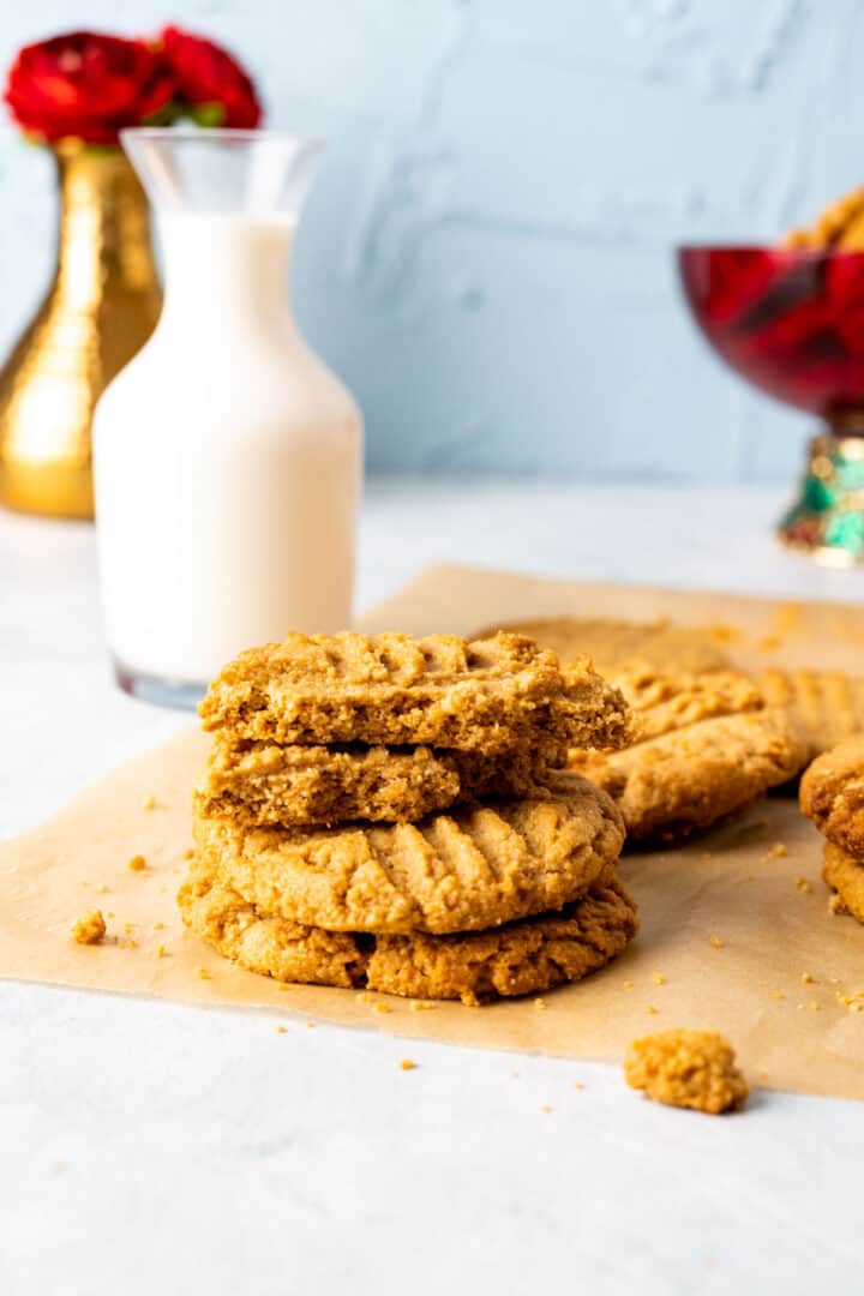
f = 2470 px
<question>Given 40 in, is the stack of cookies @ (408,815) nearer the camera than that?</question>
<answer>yep</answer>
<question>Can you estimate how far the cookie crumb @ (687,1071) is from the glass milk bottle @ (222,430) in inches? Reply in plain English.</question>
<answer>8.5 in or so.</answer>
<question>The golden brown cookie @ (414,953) — depth in inches? Reply in plain English.</question>
<answer>Its depth is about 16.1 in.</answer>
